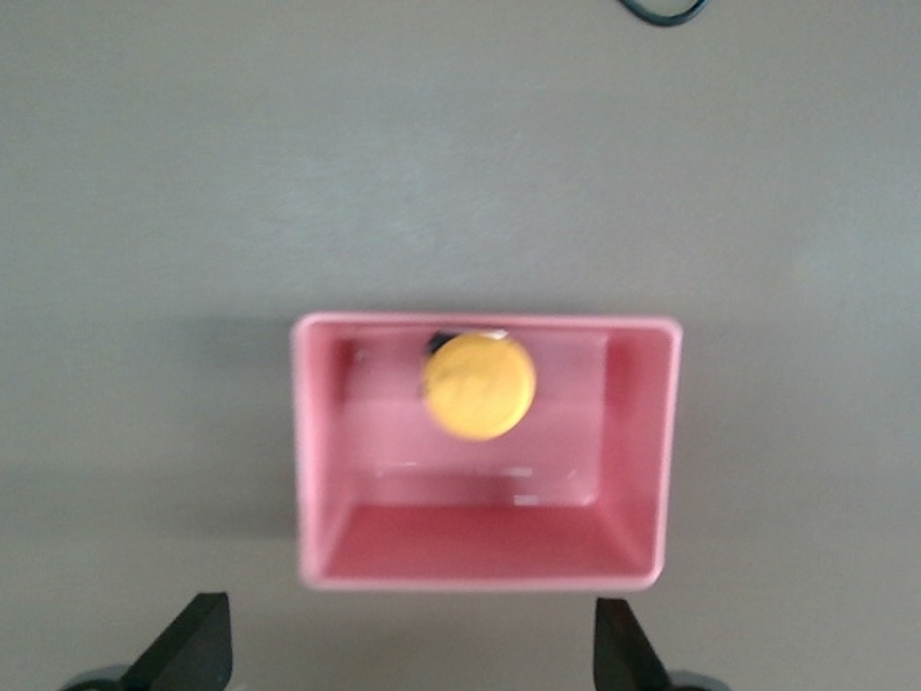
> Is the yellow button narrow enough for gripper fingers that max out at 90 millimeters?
Yes.
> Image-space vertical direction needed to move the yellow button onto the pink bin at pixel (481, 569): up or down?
down
